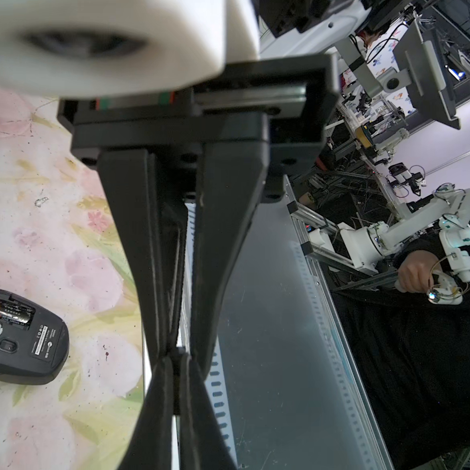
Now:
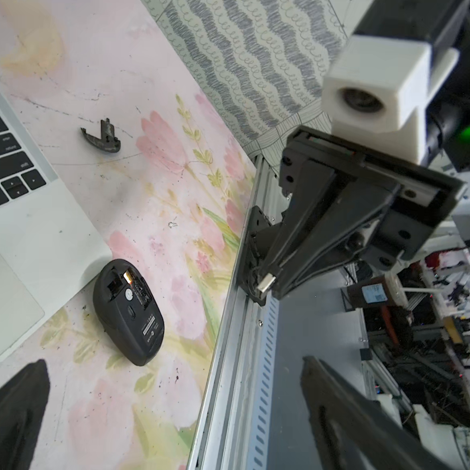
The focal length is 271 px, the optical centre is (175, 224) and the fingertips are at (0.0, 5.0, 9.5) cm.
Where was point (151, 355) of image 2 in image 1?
[58, 366]
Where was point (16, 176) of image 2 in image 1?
out of view
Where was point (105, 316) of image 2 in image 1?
out of view
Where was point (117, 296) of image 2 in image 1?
out of view
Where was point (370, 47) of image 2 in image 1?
out of view
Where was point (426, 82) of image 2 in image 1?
out of view
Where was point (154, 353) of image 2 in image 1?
[60, 362]
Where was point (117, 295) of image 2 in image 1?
out of view
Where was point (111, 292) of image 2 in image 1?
out of view
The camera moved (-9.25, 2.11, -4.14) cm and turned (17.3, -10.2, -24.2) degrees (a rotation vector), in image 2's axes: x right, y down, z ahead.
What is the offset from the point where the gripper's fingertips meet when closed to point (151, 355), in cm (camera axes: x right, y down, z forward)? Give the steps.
Same point in image 1: (58, 366)
Lens distortion: small
Corrected for the turn = (58, 366) rotated by (-17.3, 10.2, 24.2) degrees = (25, 408)
Shift in x = 25 - 151 = -126 px
Pixels from centre = 25 - 175 = -150 px
Depth = (focal length * move right - pixels from centre * move ahead) / shift = (271 * (-9.25) - (-150) * (-4.14)) / (-126) = (-2506.75 - 621) / (-126) = -3127.75 / (-126) = 24.8 cm
Right of the camera: about -2.2 cm
Down from the camera: about 11.3 cm
From the fingertips = (right, down, depth) - fingertips = (-2.2, 11.3, 24.8) - (0.0, 5.0, 9.5) = (-2.2, 6.3, 15.3) cm
Between the fingers? no
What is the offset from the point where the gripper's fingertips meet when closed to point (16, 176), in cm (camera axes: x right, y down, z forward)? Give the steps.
Same point in image 1: out of view, so can't triangulate
Depth by eye: about 23.9 cm
Right of the camera: about -14.0 cm
Down from the camera: about -3.9 cm
From the fingertips = (right, down, depth) - fingertips = (-14.0, -3.9, 23.9) - (0.0, 5.0, 9.5) = (-14.0, -8.9, 14.4) cm
Between the fingers? no
